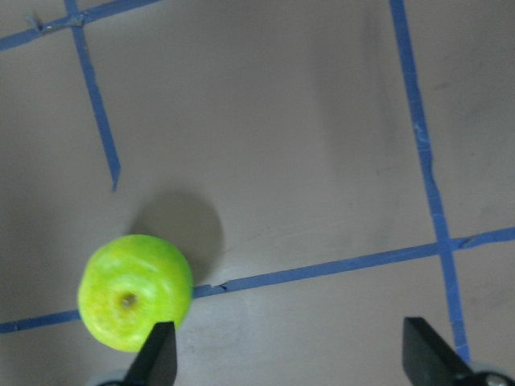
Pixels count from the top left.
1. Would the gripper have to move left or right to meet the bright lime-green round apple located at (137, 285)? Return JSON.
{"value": "left"}
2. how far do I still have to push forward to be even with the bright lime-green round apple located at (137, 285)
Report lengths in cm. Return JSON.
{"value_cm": 11.2}
